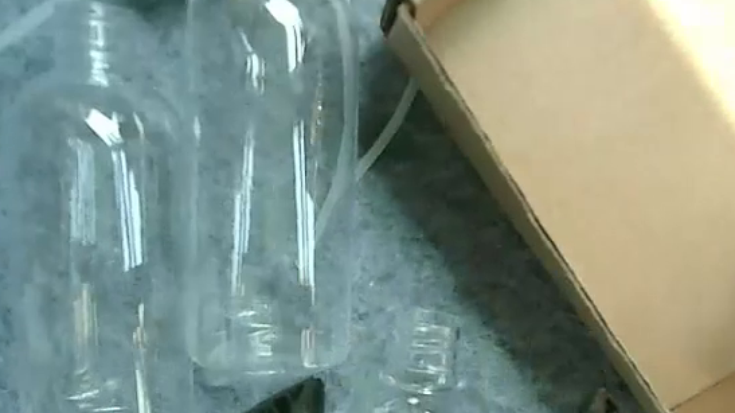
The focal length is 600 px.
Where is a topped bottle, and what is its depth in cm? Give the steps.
Position in the image: (270, 35)
Opposite edges: (194, 171), (354, 172)
Span in pixels = sqrt((354 - 194)^2 + (172 - 171)^2) = 160 px
True span: about 4.5 cm
Depth = focal length * true span / span in pixels = 600 * 4.5 / 160 = 16.9 cm
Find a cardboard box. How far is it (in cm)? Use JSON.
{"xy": [610, 92], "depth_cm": 16.8}
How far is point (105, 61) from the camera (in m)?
0.164
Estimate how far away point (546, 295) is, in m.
0.180
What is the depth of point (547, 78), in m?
0.167
